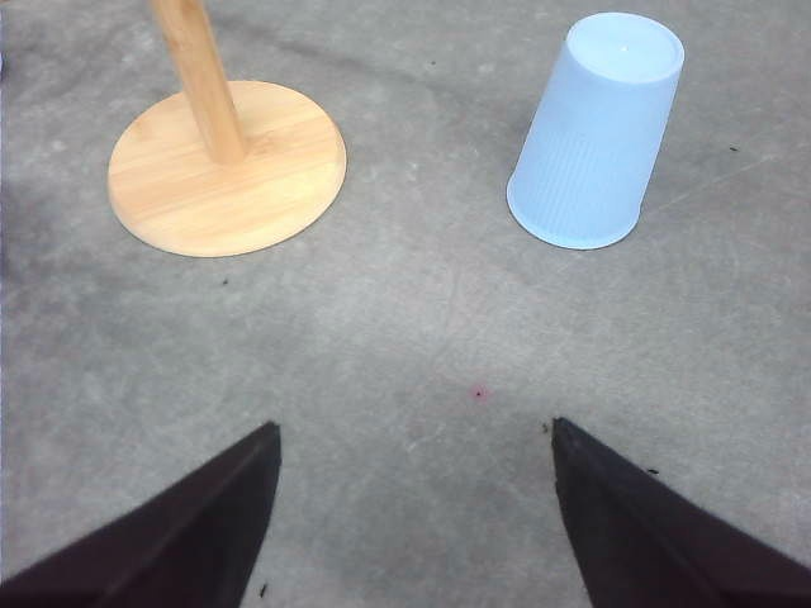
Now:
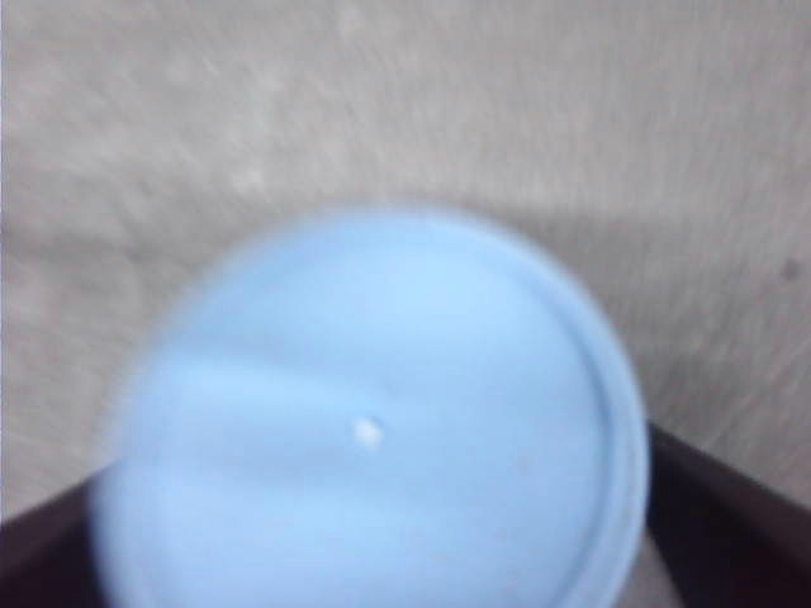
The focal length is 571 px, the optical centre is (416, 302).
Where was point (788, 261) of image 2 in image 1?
[735, 148]
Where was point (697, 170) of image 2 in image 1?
[702, 110]
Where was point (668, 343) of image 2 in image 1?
[677, 164]
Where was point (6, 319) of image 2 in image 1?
[367, 100]
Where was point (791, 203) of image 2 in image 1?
[741, 129]
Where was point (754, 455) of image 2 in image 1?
[705, 204]
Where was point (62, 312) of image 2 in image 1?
[395, 102]
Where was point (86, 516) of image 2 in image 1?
on the gripper
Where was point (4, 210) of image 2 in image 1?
[361, 58]
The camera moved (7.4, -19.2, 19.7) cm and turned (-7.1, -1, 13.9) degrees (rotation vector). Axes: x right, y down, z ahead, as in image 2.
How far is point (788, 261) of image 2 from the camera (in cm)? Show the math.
Match in image 1: (735, 148)
Lens distortion: small
With the camera's turn undone = (735, 148) rotated by (7.1, 1, -13.9) degrees = (707, -12)
Disparity in y = -12 - 261 = -273 px
Pixels from centre = -12 - 302 = -314 px
Depth = (focal length × move down - pixels from centre × move ahead) / disparity = (571 × (-19.2) - (-314) × 19.7) / (-273) = (-10963.2 - (-6185.8)) / (-273) = -4777.4 / (-273) = 17.5 cm
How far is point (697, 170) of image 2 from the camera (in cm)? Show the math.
Match in image 1: (702, 110)
Lens distortion: small
With the camera's turn undone = (702, 110) rotated by (7.1, 1, -13.9) degrees = (665, -45)
Disparity in y = -45 - 170 = -215 px
Pixels from centre = -45 - 302 = -347 px
Depth = (focal length × move down - pixels from centre × move ahead) / disparity = (571 × (-19.2) - (-347) × 19.7) / (-215) = (-10963.2 - (-6835.9)) / (-215) = -4127.3 / (-215) = 19.2 cm
